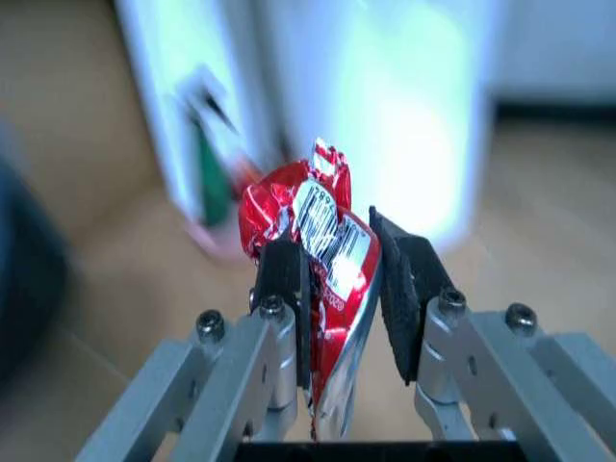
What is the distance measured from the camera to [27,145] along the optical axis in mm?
575

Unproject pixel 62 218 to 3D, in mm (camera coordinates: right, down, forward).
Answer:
(-495, -23, 631)

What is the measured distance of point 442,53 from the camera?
0.359 meters

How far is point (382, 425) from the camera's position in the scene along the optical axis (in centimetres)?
41.7

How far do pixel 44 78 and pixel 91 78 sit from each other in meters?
0.077

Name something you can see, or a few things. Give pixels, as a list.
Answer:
- red wrapper [322, 241]

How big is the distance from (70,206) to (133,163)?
0.467 ft

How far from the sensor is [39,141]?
588 mm

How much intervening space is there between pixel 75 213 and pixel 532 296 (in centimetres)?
86.8

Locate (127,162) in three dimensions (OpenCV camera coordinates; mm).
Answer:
(-403, -123, 707)

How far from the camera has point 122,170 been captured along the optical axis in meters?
0.703

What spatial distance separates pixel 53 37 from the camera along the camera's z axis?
53.3 cm

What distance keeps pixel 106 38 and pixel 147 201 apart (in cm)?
27.3

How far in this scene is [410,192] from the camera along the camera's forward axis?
46.4cm

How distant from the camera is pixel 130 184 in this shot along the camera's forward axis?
28.34 inches
